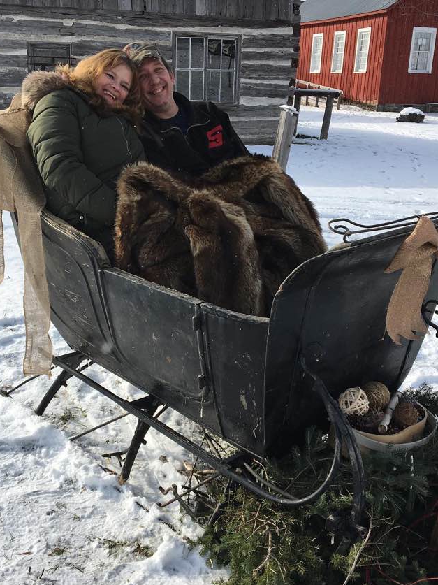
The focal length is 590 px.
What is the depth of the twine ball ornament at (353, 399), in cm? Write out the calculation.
Opposite edges: (338, 401), (369, 401)
True span: about 10.3 cm
Span in the image = 369 - 338 = 31 px
Distance from the camera = focal length * true span / span in the image = 590 * 10.3 / 31 = 196.0 cm
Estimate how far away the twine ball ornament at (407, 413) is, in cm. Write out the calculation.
Opposite edges: (402, 400), (402, 429)
True span: about 9.8 cm
Span in the image = 429 - 400 = 29 px
Distance from the camera = focal length * true span / span in the image = 590 * 9.8 / 29 = 199.4 cm
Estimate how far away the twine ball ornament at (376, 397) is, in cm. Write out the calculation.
Opposite edges: (365, 394), (391, 394)
True span: about 8.8 cm
Span in the image = 391 - 365 = 26 px
Distance from the camera = focal length * true span / span in the image = 590 * 8.8 / 26 = 199.7 cm
